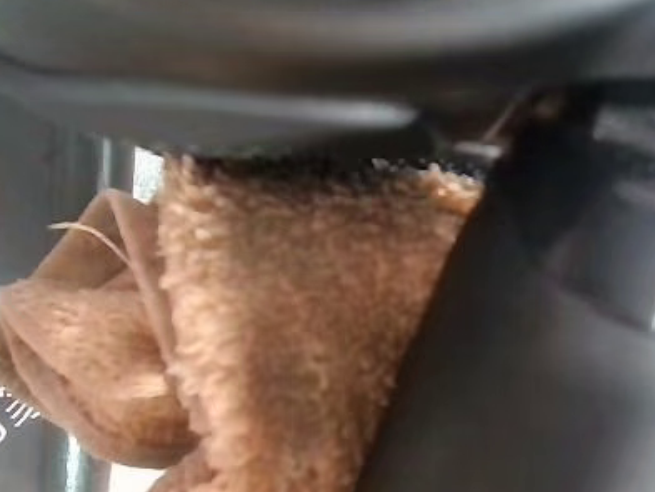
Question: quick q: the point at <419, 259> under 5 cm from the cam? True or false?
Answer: False.

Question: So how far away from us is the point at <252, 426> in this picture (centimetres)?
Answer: 7.3 cm, roughly.

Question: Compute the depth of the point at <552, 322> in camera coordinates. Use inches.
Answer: Maybe 2.3 in.

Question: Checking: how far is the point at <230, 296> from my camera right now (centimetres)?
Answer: Roughly 7.6 cm.

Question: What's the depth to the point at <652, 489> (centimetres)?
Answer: About 5.5 cm from the camera.

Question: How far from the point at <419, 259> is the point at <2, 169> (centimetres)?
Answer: Approximately 21.8 cm.

